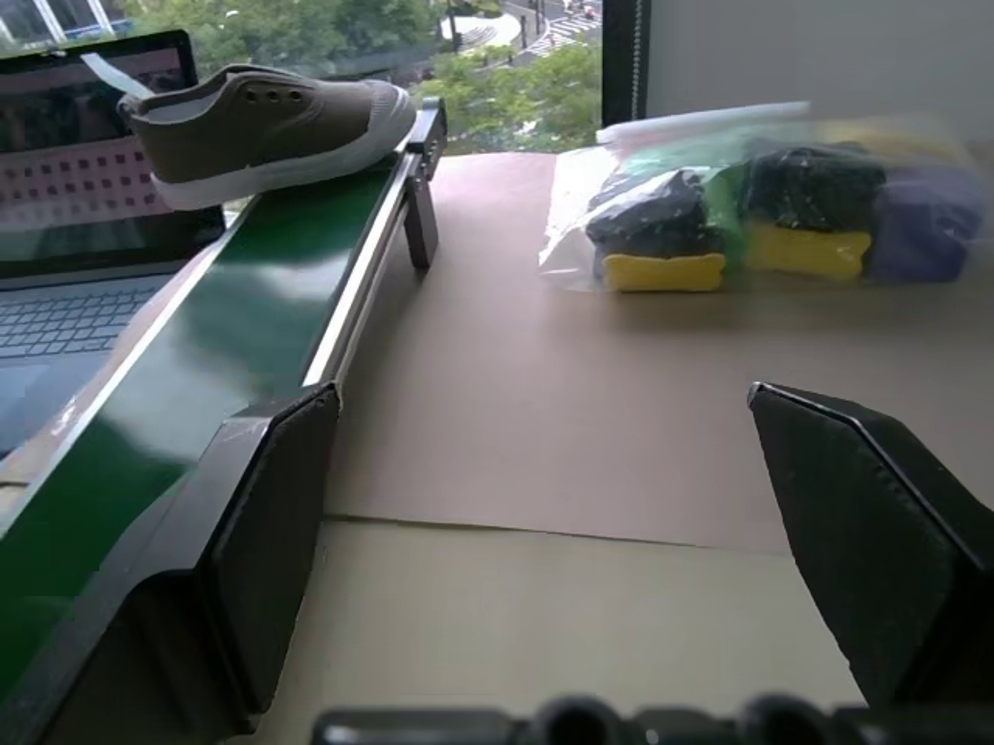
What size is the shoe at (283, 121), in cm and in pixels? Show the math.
Actual size: about 15.9 cm
Edges: (145, 153), (405, 93)
Size in pixels = sqrt((405 - 145)^2 + (153 - 93)^2) = 267 px
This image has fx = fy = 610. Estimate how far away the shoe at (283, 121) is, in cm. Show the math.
Depth = focal length * actual size / size in pixels = 610 * 15.9 / 267 = 36.3 cm
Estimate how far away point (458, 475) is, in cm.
27.8
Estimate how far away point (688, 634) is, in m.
0.21
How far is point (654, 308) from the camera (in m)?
0.36
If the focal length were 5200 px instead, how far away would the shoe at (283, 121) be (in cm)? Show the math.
Depth = focal length * actual size / size in pixels = 5200 * 15.9 / 267 = 309.7 cm
